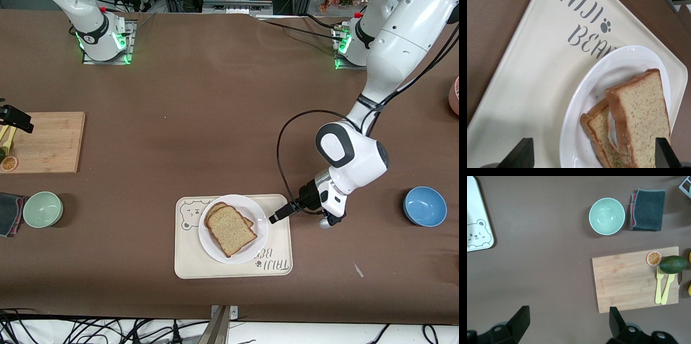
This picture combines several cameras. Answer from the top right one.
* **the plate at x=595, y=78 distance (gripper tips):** 110 millimetres
